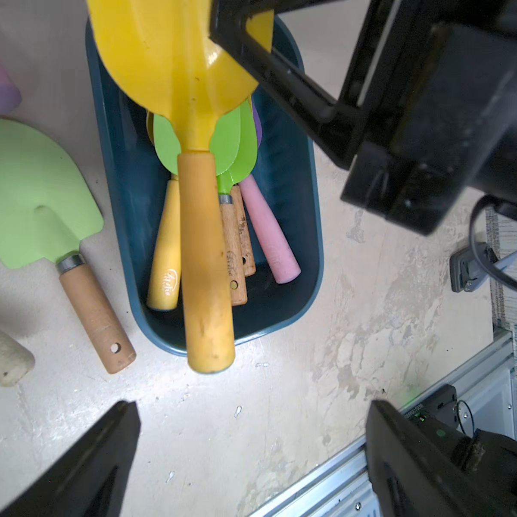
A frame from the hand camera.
Q1. A vertical partition drawn in the image halfway between the yellow shovel and the wooden handle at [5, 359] splits the picture in two. Which part holds the wooden handle: right or left?
A1. Left.

Q2. Would a depth camera at this viewpoint give the yellow shovel a lesser depth reading than the wooden handle?
A2. Yes.

Q3. If you slide a sheet of paper down over the printed photo from its top edge, which of the wooden handle or the yellow shovel gets hidden first?
A3. The yellow shovel.

Q4. The wooden handle would linger in the frame longest under a pan in which direction, left or right?
A4. Left.

Q5. Would lifting the yellow shovel straight up in the picture leave it on the left side of the image?
A5. Yes.

